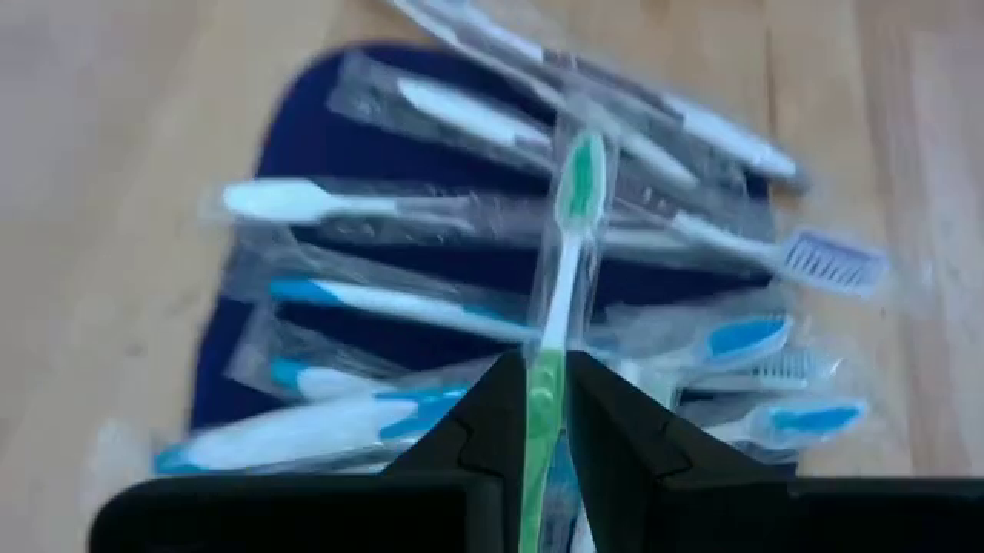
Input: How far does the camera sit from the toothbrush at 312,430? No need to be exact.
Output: 136 millimetres
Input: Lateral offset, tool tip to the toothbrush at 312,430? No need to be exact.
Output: 60 millimetres to the left
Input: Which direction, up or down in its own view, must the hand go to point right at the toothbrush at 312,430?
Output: Down
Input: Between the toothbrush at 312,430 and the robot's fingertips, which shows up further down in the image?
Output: The toothbrush at 312,430
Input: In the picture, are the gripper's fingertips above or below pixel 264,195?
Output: Below
